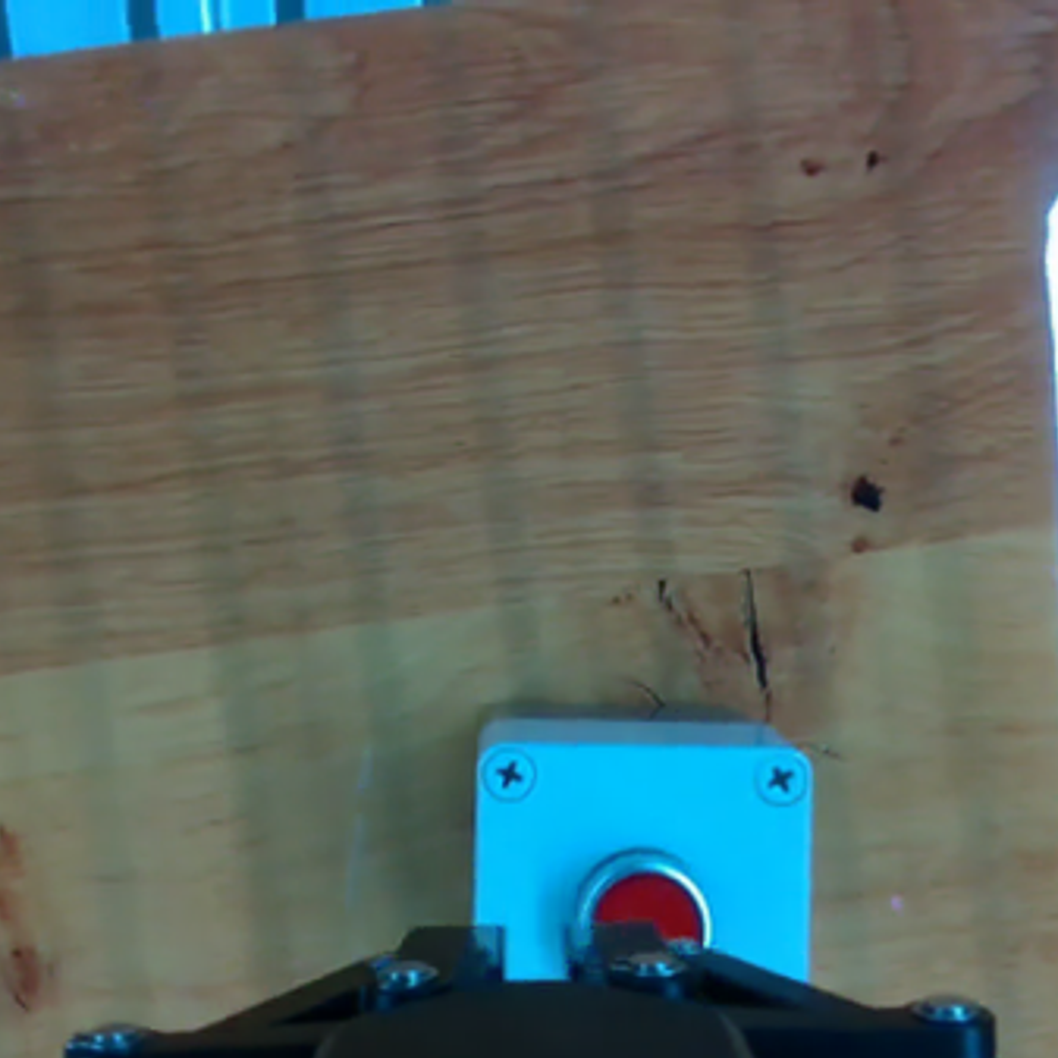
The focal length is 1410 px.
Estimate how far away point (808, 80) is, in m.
0.39
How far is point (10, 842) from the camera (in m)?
0.39
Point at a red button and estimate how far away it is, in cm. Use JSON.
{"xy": [648, 896], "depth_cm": 30.2}
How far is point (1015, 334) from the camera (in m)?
0.40
